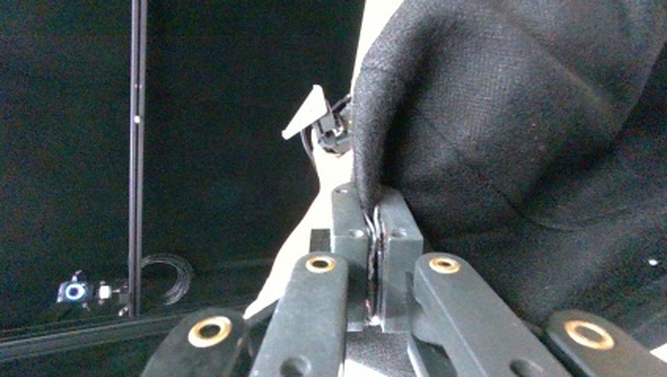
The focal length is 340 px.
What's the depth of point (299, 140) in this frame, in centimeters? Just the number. 142.3
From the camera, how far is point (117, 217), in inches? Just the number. 47.6
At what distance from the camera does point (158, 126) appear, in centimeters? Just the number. 117.9
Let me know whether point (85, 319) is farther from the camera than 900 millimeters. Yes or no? yes
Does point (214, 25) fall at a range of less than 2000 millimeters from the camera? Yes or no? yes
